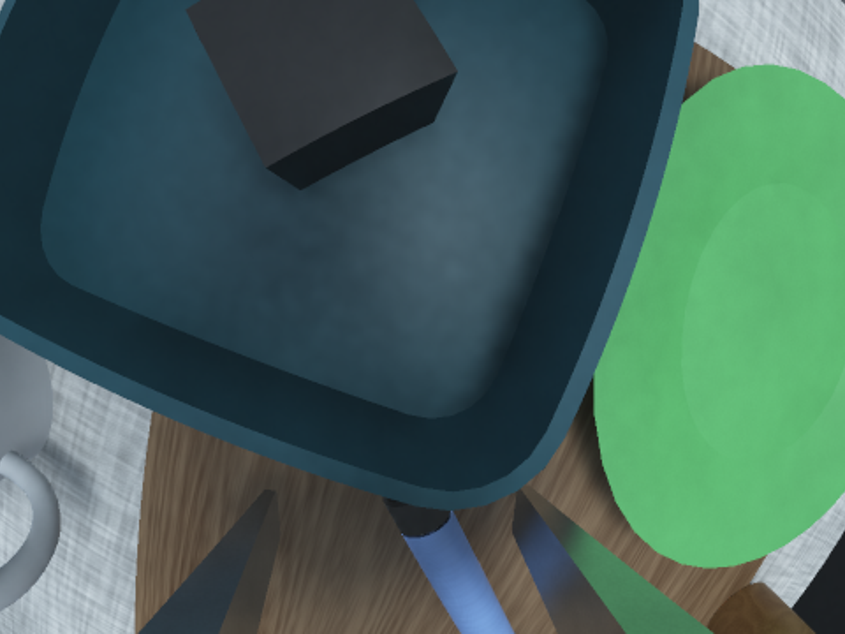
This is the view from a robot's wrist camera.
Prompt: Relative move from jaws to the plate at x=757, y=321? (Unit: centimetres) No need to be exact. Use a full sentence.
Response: Shift 14 centimetres to the right, 6 centimetres up and 1 centimetre forward.

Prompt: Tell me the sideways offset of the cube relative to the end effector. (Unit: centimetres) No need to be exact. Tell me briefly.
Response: Probably 2 centimetres to the left.

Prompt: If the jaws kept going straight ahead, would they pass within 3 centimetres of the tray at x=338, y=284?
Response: nope

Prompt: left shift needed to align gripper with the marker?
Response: nope

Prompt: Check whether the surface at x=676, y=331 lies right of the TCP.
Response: yep

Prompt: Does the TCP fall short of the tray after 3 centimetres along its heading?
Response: nope

